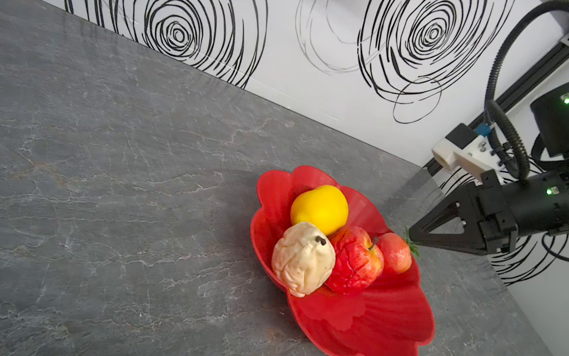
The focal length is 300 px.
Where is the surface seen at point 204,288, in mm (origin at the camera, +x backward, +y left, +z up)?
(-267, 76, -99)

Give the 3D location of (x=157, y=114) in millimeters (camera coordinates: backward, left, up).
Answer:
(-401, 170, 77)

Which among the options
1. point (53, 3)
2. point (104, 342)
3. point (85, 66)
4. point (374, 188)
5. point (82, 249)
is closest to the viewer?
point (104, 342)

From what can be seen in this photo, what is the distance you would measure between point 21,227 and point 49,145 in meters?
0.092

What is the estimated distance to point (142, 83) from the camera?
42.8cm

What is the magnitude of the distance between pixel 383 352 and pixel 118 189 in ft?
1.020

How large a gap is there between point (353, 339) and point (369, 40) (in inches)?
21.41

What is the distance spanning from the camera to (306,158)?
54.2cm

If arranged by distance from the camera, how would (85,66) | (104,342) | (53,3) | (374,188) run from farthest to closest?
(374,188)
(53,3)
(85,66)
(104,342)

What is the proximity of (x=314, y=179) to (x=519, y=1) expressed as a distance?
0.590 meters

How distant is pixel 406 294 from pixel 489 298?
33.1cm

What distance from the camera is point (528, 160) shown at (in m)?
0.320

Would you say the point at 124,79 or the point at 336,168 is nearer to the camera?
the point at 124,79

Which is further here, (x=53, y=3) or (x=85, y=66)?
(x=53, y=3)

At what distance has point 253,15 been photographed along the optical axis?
56.0 cm

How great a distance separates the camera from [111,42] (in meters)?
0.451

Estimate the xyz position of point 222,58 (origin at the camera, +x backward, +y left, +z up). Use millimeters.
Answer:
(-589, 119, 208)

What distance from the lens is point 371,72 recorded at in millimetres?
687

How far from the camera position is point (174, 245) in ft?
0.924

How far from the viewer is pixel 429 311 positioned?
1.141ft

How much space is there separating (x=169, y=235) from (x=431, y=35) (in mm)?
652

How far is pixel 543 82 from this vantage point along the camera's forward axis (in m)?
0.770

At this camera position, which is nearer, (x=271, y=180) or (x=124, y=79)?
(x=271, y=180)
